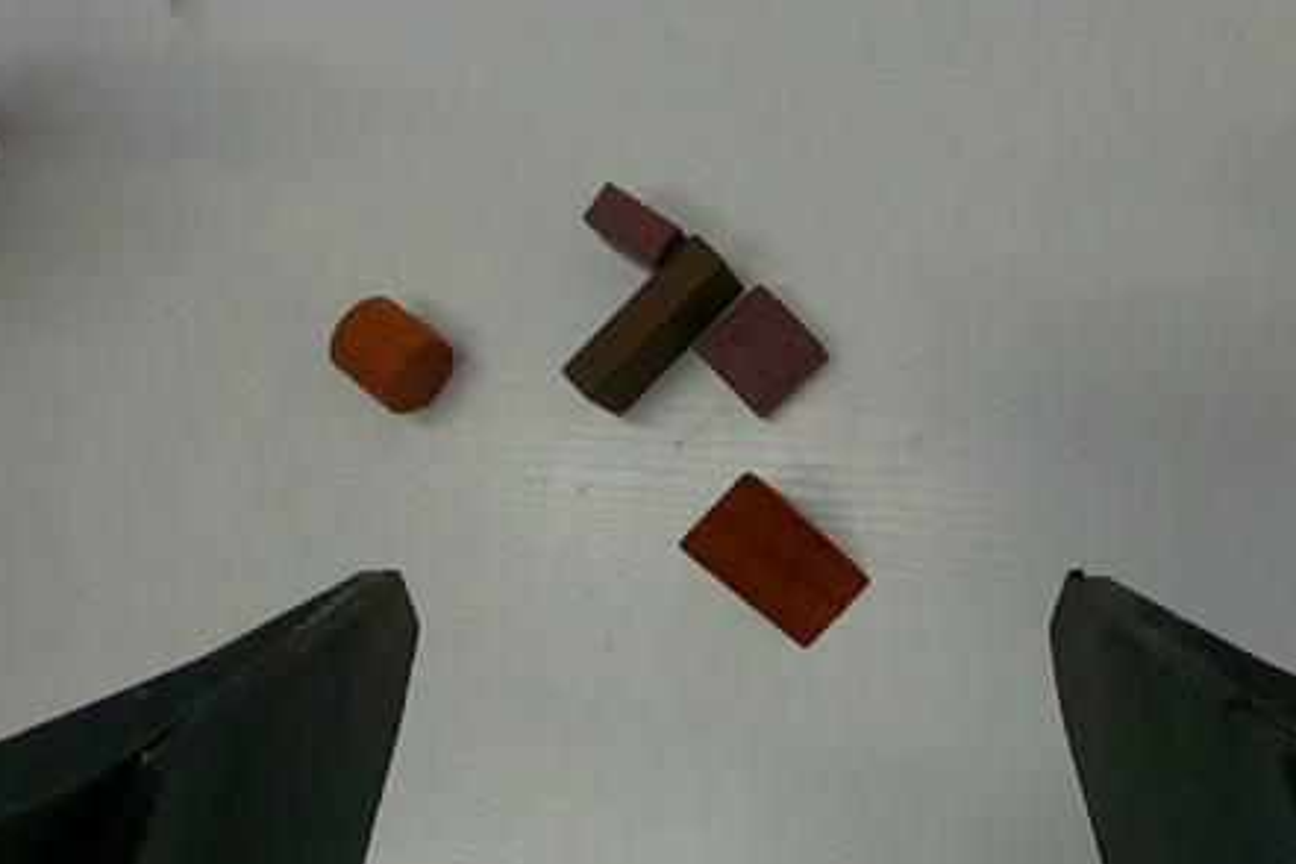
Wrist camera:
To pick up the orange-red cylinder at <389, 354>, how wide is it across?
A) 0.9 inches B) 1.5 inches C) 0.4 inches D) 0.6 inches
B
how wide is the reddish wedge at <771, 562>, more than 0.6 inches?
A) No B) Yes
B
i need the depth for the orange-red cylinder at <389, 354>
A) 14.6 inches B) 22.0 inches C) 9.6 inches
A
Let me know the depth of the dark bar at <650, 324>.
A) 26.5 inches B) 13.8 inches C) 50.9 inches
B
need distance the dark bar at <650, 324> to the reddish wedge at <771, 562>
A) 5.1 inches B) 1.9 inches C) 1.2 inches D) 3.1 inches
D
